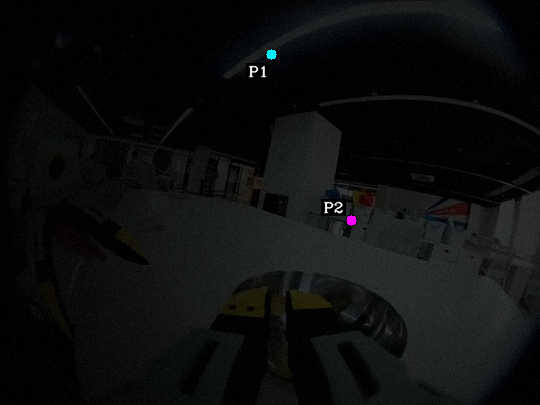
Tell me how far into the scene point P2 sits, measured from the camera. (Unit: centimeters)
234
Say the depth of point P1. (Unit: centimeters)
183
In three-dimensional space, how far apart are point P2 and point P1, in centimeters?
263
